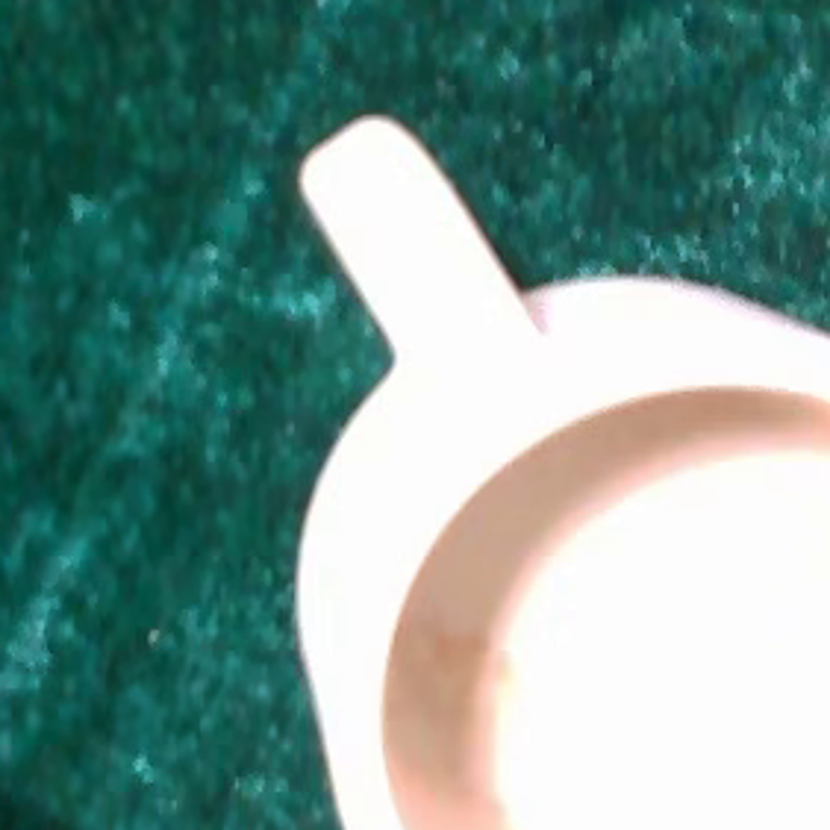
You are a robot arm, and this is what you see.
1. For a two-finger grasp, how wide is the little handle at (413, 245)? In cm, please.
1.1 centimetres
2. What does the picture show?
A white cup with a handle, seen from above and partly cut off, sits on a mottled dark green, velvety-looking fabric.
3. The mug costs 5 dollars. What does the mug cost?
The mug costs 5 dollars.
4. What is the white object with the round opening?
A cup or mug
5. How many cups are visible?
Just one
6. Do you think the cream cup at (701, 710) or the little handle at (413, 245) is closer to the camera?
The little handle
